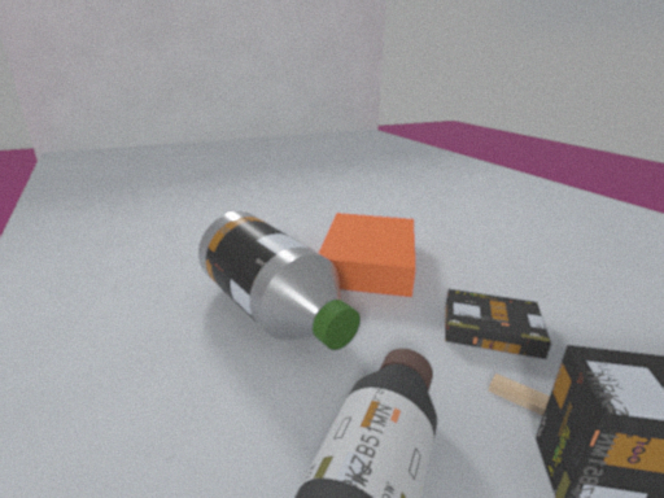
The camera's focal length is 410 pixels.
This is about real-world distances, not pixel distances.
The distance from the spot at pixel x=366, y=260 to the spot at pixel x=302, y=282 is 10.2 centimetres.
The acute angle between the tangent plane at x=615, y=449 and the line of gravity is 0°.
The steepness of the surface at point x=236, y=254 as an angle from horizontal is 47°.
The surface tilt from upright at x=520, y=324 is 90°.
